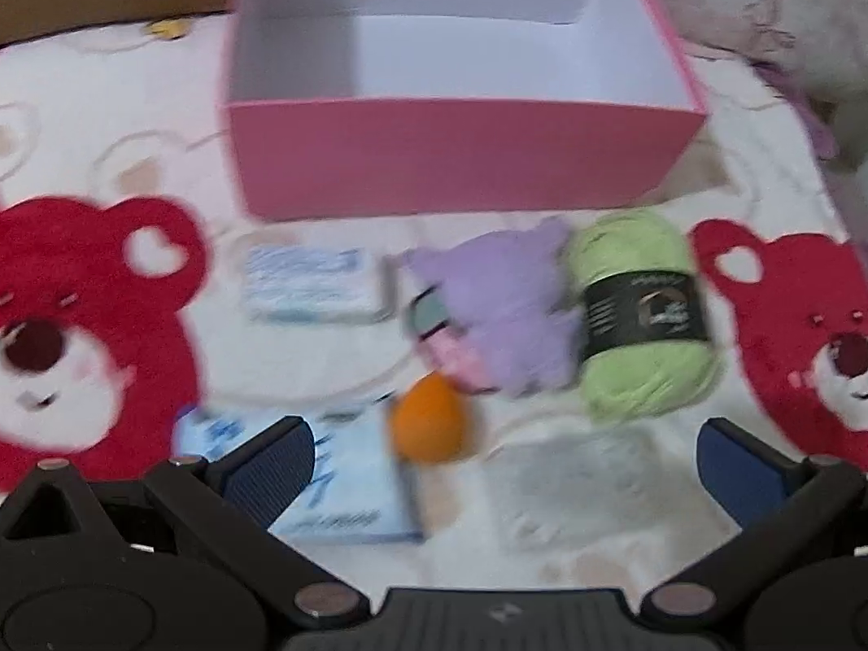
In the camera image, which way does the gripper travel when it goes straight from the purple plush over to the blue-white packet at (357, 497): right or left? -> left
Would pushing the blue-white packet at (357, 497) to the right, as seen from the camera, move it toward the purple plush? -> yes
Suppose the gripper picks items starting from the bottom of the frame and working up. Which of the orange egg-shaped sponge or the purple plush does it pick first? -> the orange egg-shaped sponge
